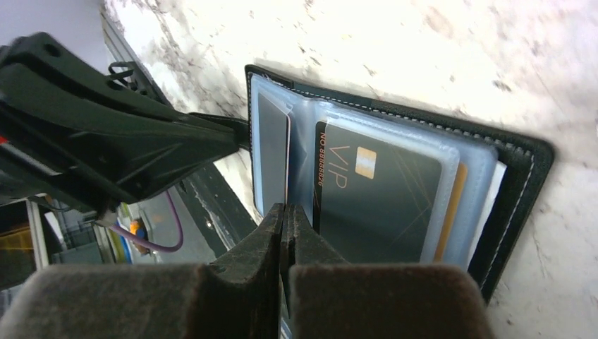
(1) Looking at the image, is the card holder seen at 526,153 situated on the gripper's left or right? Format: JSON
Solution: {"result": "right"}
